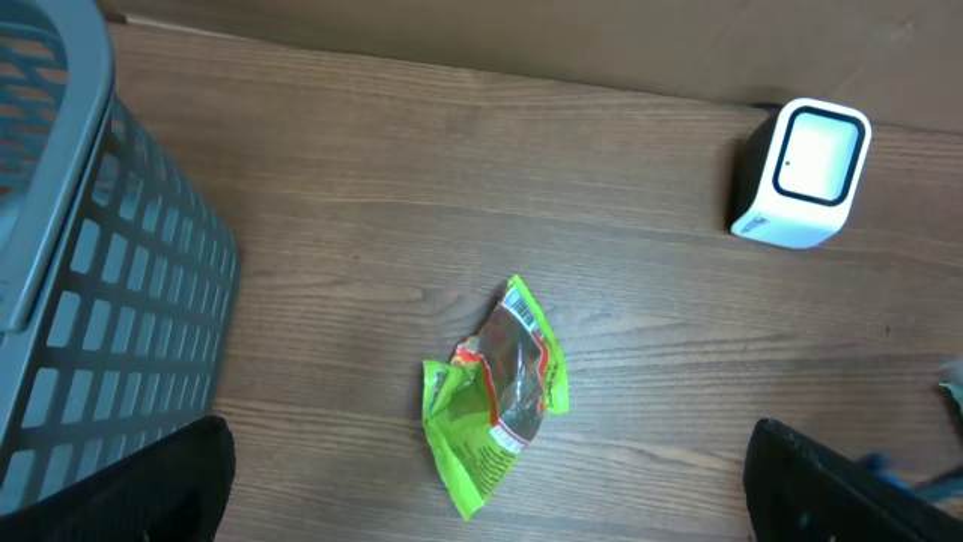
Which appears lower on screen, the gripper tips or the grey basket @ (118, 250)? the gripper tips
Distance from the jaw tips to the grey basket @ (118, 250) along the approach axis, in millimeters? approx. 180 millimeters
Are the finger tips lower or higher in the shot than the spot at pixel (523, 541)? higher
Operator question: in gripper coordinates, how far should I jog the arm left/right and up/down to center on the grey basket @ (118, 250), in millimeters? left by 207 millimeters, down by 37 millimeters
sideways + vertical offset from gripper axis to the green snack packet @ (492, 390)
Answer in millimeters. right by 7 millimeters, down by 194 millimeters
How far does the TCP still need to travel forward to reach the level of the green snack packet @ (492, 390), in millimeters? approx. 250 millimeters
